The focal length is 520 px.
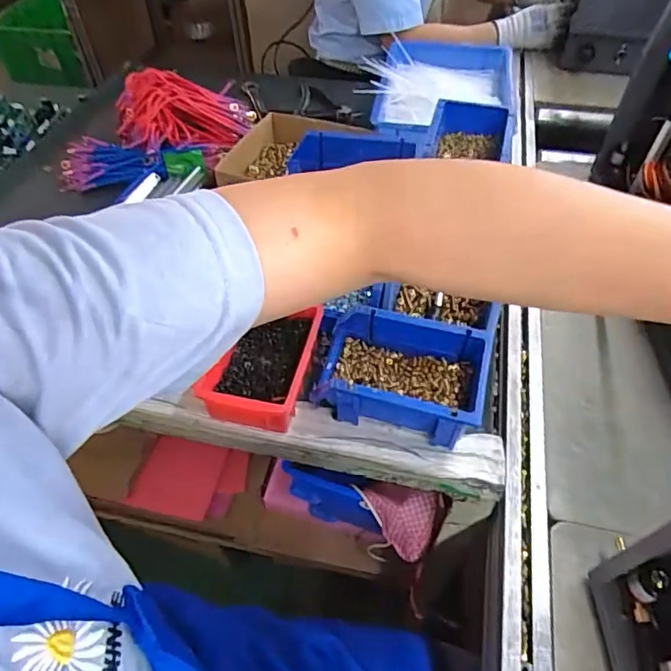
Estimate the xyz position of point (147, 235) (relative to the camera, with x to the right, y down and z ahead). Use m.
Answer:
(-0.080, -0.043, 0.219)

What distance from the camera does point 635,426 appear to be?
1.828 ft

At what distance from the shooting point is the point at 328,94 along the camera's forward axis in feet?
3.08

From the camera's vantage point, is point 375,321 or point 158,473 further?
point 158,473

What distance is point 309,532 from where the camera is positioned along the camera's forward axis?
816 millimetres

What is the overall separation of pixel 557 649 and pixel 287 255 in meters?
0.41

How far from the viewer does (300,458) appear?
0.53 metres

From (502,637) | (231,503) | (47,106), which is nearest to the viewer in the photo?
(502,637)

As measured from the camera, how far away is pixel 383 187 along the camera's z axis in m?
0.25

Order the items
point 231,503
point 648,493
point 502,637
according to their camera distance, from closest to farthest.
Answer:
1. point 502,637
2. point 648,493
3. point 231,503

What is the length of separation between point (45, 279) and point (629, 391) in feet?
1.93

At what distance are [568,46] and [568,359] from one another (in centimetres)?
75.1

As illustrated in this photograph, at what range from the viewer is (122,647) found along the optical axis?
0.25 meters

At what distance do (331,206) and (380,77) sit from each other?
0.69 m

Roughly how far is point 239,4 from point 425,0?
0.86 meters

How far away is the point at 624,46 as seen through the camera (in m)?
0.96

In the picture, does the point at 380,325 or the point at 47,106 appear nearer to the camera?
the point at 380,325

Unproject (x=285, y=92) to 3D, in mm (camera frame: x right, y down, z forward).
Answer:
(-94, -458, 972)

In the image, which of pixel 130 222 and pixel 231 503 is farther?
pixel 231 503

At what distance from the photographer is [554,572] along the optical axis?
46.9cm

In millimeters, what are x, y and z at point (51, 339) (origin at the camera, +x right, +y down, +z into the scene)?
(-111, 1, 201)

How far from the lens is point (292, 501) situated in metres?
0.83

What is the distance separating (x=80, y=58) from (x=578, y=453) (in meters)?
2.32
